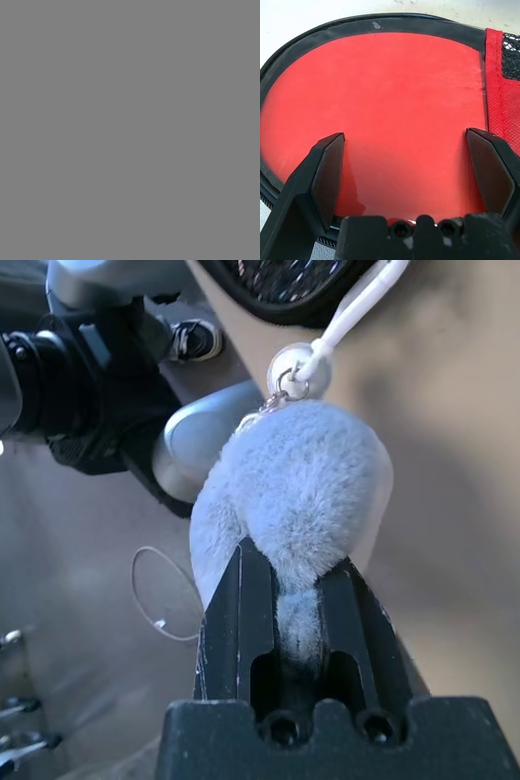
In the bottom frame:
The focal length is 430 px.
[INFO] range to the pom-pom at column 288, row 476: 4.0in
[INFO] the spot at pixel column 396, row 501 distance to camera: 6.1in
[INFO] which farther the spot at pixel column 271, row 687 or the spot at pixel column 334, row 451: the spot at pixel column 334, row 451
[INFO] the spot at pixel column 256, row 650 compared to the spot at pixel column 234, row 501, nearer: the spot at pixel column 256, row 650
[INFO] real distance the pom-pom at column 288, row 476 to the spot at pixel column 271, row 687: 1.9in
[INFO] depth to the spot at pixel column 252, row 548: 3.9in
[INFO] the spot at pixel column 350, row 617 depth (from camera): 3.3in
